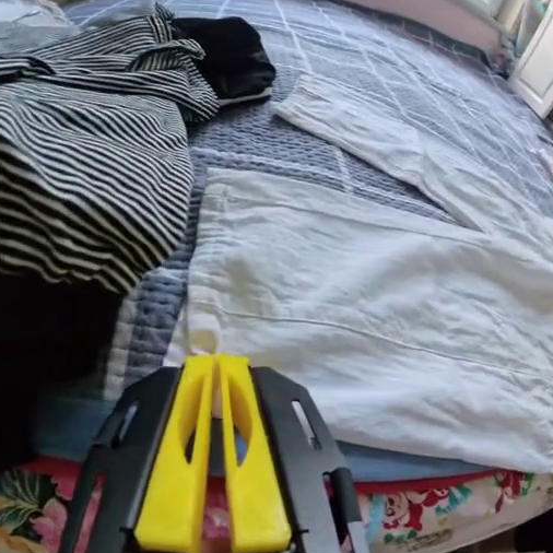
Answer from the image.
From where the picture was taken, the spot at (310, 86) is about eighteen inches away.
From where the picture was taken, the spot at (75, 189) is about four inches away.
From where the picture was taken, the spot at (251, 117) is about fourteen inches away.
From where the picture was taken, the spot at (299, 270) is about nine inches away.
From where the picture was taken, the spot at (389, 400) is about eight inches away.
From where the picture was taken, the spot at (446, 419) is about eight inches away.
